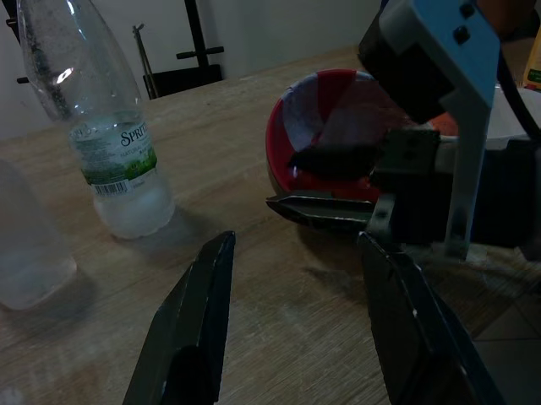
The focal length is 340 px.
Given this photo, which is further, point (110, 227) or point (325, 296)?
point (110, 227)

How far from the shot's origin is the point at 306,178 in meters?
0.261

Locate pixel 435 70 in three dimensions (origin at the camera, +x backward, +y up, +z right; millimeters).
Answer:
(-115, 47, 57)

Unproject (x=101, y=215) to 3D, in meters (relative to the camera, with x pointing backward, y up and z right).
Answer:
(-0.271, -0.008, -0.139)

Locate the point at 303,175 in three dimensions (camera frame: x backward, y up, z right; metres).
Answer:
(-0.262, 0.023, 0.025)

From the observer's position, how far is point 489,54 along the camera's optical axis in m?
0.124

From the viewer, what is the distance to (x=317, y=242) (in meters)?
0.255

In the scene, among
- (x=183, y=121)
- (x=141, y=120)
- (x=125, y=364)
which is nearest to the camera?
(x=125, y=364)

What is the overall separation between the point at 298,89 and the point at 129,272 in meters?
0.188

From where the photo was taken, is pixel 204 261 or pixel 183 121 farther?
pixel 183 121

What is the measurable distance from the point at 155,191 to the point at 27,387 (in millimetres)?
150

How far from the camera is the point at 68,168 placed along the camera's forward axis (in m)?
0.420

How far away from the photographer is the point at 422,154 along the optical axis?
0.170 meters

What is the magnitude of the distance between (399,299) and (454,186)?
3.34 inches

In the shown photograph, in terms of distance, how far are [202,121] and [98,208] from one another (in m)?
0.271

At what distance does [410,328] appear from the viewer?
71 millimetres

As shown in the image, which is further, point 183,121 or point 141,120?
point 183,121

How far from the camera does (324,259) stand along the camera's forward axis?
240 mm

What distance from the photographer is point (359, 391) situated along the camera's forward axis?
6.51 inches

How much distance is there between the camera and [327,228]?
213mm

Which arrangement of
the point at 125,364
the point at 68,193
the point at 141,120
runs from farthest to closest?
1. the point at 68,193
2. the point at 141,120
3. the point at 125,364

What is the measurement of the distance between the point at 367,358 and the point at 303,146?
16.7 centimetres

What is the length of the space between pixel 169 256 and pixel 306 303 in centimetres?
11.5
